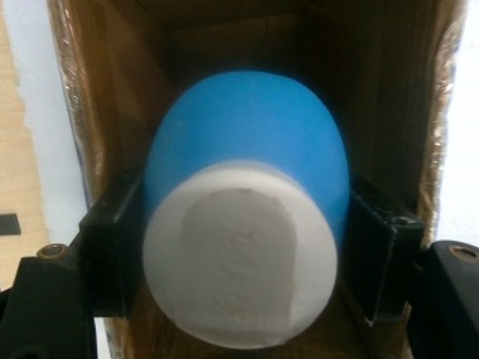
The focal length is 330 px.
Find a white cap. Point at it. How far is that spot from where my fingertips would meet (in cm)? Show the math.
Where the fingertips would meet: pixel (231, 201), depth ≈ 11.4 cm
White cap: pixel (240, 247), depth ≈ 6.8 cm
Forward = object depth - fingertip depth = 6.8 - 11.4 = -4.6 cm
Right of the fingertips ≈ -0.2 cm
Down from the fingertips ≈ 0.7 cm
Distance = sqrt(forward^2 + right^2 + down^2) = sqrt((-4.6)^2 + (-0.2)^2 + 0.7^2) = 4.7 cm
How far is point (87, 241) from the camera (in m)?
0.071
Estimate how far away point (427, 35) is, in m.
0.092
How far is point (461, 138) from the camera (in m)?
0.234
